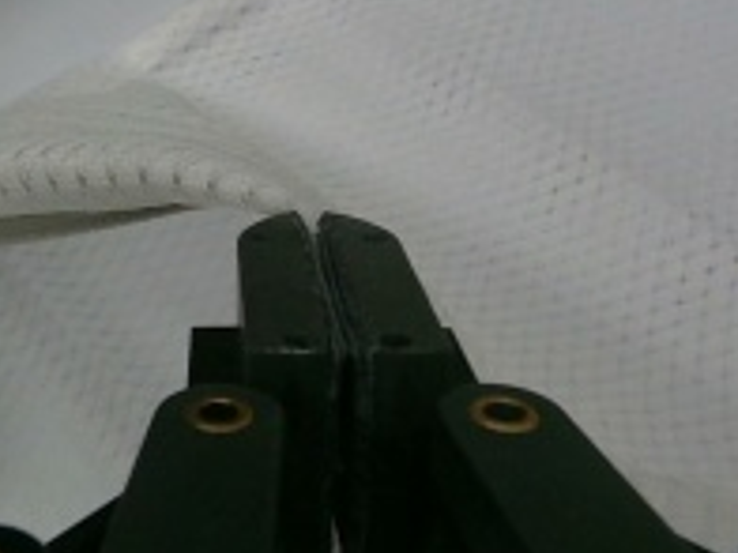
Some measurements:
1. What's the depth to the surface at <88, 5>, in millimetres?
approximately 296 millimetres
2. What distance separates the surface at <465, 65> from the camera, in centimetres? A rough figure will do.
approximately 28 centimetres
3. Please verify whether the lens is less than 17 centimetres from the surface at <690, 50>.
nope
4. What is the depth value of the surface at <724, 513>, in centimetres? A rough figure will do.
approximately 21 centimetres
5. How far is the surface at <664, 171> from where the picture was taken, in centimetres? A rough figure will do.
approximately 26 centimetres
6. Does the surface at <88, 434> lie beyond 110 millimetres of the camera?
yep
